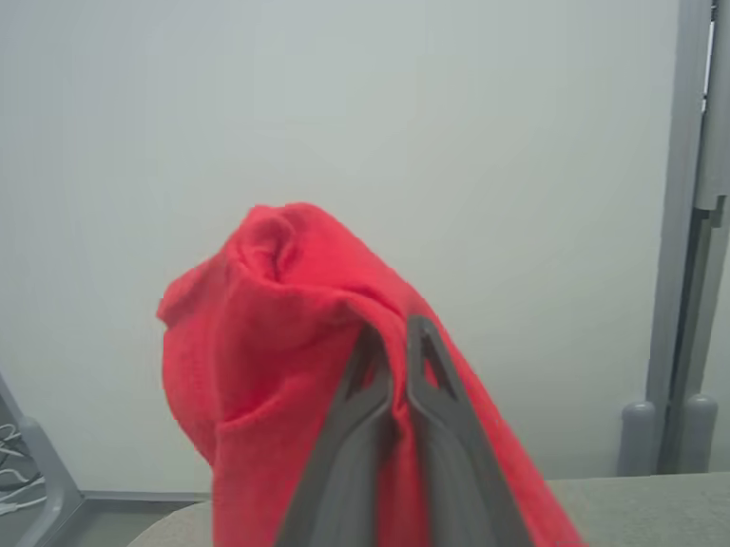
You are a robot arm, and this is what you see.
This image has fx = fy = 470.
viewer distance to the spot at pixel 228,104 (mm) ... 496
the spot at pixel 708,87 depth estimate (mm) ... 419
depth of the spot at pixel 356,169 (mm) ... 496
